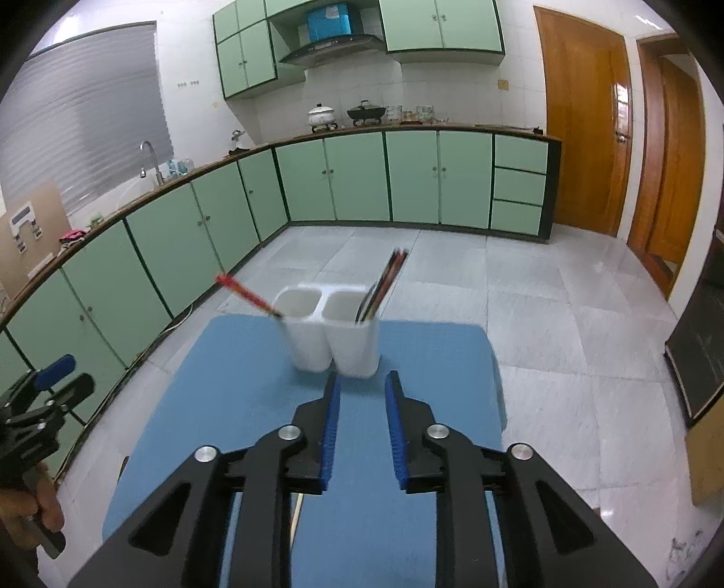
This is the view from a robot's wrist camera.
Operator: The spot at pixel (468, 100) from the spot at pixel (398, 531), distance, in cm?
Robot: ~247 centimetres.
Operator: From the camera, how far is the spot at pixel (429, 271), in cm?
Robot: ~153 centimetres.
Operator: What distance separates the spot at pixel (468, 100) from the camera, in cm?
Robot: ~162 centimetres.
Operator: The spot at pixel (398, 531) is how far from the camera, in cm?
Robot: ~24 centimetres.
Operator: Distance from the spot at pixel (296, 466) to the spot at pixel (477, 136), in cm?
Robot: ~189 centimetres.
